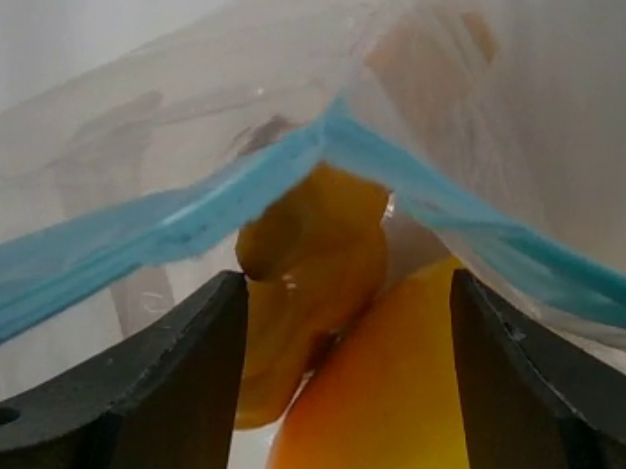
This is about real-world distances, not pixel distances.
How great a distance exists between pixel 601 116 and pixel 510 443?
0.115m

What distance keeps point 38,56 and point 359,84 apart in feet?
0.605

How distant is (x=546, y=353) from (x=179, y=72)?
0.214m

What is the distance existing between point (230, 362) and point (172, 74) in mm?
176

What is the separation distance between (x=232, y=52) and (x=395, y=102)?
0.077m

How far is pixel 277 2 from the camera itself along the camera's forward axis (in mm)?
242

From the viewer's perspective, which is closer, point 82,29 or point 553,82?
point 553,82

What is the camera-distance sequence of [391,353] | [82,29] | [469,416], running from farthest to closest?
[82,29], [391,353], [469,416]

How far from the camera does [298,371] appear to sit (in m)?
0.182

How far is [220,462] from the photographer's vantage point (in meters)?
0.124

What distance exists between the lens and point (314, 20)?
234 mm

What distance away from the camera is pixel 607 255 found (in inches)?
7.30

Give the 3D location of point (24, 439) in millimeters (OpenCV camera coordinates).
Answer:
(-25, 18, 65)

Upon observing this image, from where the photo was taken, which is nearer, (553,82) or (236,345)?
(236,345)

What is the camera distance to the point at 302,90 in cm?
24.8

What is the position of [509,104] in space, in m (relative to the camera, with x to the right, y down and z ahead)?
(0.056, -0.037, 0.195)

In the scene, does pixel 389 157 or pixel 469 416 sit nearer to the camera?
pixel 469 416

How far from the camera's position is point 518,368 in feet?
0.304

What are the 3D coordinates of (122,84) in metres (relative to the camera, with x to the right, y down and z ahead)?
(-0.080, -0.063, 0.296)

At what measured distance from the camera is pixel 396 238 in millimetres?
215

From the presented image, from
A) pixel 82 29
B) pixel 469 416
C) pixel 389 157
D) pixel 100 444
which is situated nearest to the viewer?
pixel 100 444

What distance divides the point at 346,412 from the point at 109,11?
0.205 m

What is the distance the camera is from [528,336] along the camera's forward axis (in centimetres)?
10.4
